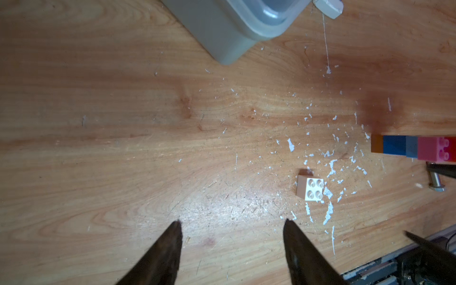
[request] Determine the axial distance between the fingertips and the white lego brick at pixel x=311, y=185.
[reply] Approximately 12.7 cm.
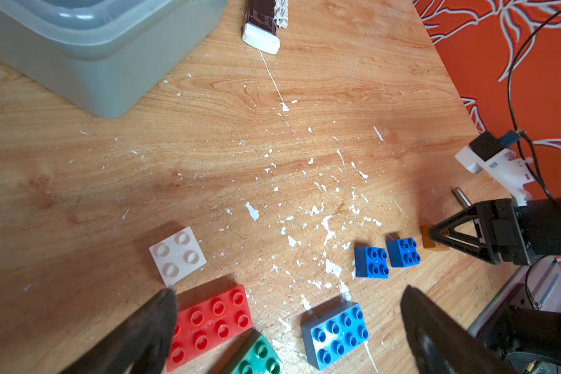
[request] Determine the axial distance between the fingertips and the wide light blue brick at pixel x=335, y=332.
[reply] Approximately 6.5 cm.
